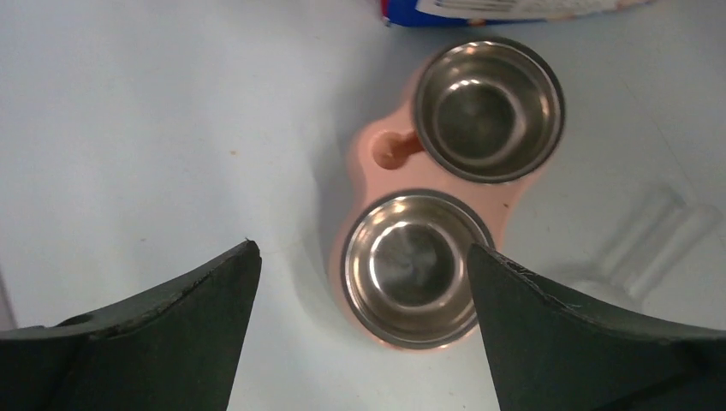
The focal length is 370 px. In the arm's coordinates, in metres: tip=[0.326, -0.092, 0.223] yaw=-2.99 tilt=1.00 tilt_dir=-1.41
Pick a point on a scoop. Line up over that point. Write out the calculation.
Scoop: at (651, 248)
Spot straight below the gripper: (365, 248)
Offset right in the image ≈ 0.284 m
Offset up in the image ≈ -0.001 m
Image right, in the arm's axes = (cos(yaw), sin(yaw)) = (cos(-2.99), sin(-2.99)) = (-0.989, -0.151)
Image up, in the arm's axes = (-sin(yaw), cos(yaw)) = (0.151, -0.989)
Move = offset right * image right + offset up * image up = 0.284 * (-0.989, -0.151) + (-0.001) * (0.151, -0.989) = (-0.281, -0.042) m
Target = tip + move = (0.326, -0.092) + (-0.281, -0.042) = (0.045, -0.134) m
Distance to move = sqrt((-0.281)^2 + (-0.042)^2) = 0.284 m
Lined up before the move (within 0.02 m)? 0.284 >= 0.02, so no
